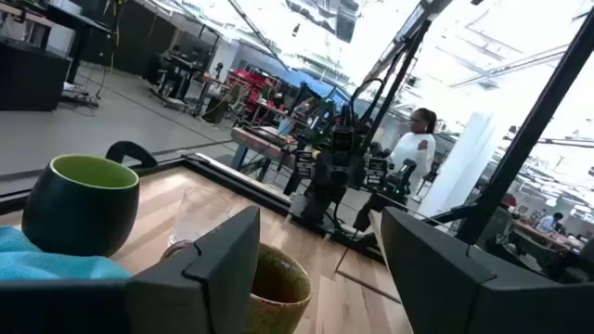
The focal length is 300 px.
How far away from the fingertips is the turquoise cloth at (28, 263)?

31.1 cm.

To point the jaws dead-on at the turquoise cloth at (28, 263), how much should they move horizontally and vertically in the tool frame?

Left 25.8 cm / down 11.8 cm.

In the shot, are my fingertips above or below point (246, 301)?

Above.

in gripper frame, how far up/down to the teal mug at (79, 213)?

Down 8.7 cm.

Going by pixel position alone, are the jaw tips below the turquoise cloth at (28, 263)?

No.

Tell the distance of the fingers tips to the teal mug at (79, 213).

29.5 cm.

